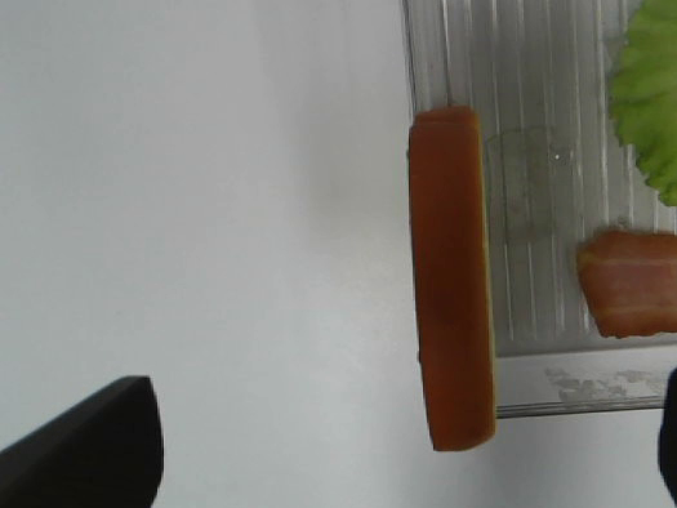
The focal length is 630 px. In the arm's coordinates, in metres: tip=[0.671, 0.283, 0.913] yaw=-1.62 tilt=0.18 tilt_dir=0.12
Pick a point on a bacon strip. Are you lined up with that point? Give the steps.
Bacon strip: at (649, 284)
Where the gripper would land: (412, 342)
Gap right in the image: about 0.107 m
Gap up in the image: about -0.014 m (measured parallel to the ground, though from here the point appears above the landing spot)
Image right, in the arm's axes = (cos(yaw), sin(yaw)) = (cos(-1.62), sin(-1.62)) = (-0.049, -0.999)
Image up, in the arm's axes = (-sin(yaw), cos(yaw)) = (0.999, -0.049)
Move = gap right * image right + gap up * image up = 0.107 * (-0.049, -0.999) + (-0.014) * (0.999, -0.049) = (-0.019, -0.106) m
New position = tip + move = (0.671, 0.283) + (-0.019, -0.106) = (0.652, 0.177) m
Distance to move = sqrt((-0.019)^2 + (-0.106)^2) = 0.108 m
Lined up (within 0.02 m)? 0.108 >= 0.02, so no
